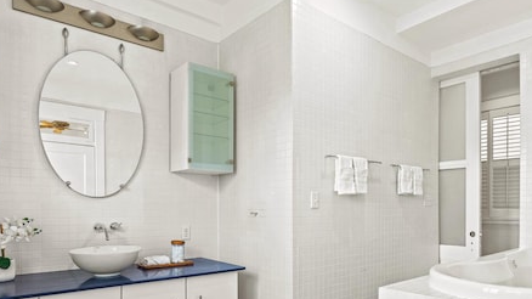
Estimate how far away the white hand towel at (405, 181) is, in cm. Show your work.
Edges: (404, 164), (404, 195)
True size: about 24.7 cm
Apparent size = 195 - 164 = 31 px
Focal length: about 390 px
Distance = focal length * true size / apparent size = 390 * 24.7 / 31 = 310.7 cm
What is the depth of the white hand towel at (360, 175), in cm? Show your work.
Edges: (360, 157), (362, 194)
True size: about 26.6 cm
Apparent size = sqrt((362 - 360)^2 + (194 - 157)^2) = 37 px
Distance = focal length * true size / apparent size = 390 * 26.6 / 37 = 280.4 cm
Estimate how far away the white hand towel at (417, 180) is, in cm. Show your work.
Edges: (417, 166), (417, 195)
True size: about 24.8 cm
Apparent size = 195 - 166 = 29 px
Distance = focal length * true size / apparent size = 390 * 24.8 / 29 = 333.5 cm
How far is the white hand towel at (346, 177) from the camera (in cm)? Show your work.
Edges: (344, 155), (344, 195)
True size: about 27.1 cm
Apparent size = 195 - 155 = 40 px
Distance = focal length * true size / apparent size = 390 * 27.1 / 40 = 264.2 cm
